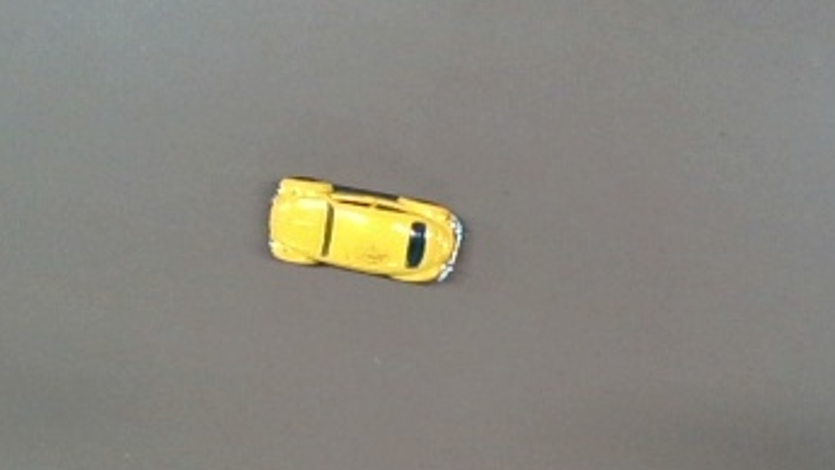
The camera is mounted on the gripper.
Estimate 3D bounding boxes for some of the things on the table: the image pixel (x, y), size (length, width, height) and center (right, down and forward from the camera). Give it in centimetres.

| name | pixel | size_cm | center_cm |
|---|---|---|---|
| yellow toy car | [311, 221] | [10.5, 4.7, 3.8] | [-2.9, -0.2, 53.6] |

